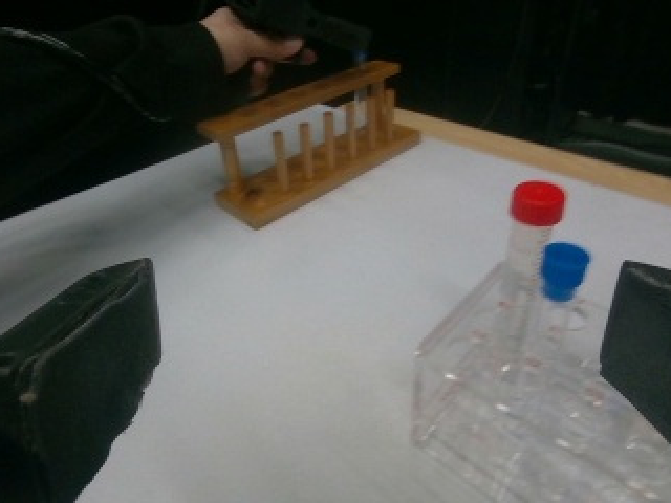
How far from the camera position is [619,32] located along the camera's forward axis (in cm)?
181.3

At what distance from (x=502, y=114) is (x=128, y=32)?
1.466 meters

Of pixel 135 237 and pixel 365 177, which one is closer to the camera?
pixel 135 237

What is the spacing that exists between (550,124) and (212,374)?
163.0cm

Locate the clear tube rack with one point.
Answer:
(527, 409)

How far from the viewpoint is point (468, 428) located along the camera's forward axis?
203 millimetres

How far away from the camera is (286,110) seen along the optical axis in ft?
1.367

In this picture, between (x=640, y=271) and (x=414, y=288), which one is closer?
(x=640, y=271)

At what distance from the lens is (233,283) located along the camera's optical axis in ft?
1.155

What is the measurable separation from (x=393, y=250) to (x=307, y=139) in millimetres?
133

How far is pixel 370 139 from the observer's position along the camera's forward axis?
48.6cm

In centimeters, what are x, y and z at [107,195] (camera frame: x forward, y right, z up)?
(48.3, -24.2, 5.9)

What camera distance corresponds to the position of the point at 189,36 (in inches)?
14.40

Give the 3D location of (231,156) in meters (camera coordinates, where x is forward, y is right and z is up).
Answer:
(0.409, -0.093, 0.086)

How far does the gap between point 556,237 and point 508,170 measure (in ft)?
0.393

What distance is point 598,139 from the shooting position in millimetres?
1893

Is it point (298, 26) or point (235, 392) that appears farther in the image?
point (298, 26)

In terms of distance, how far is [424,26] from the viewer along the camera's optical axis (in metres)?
1.470
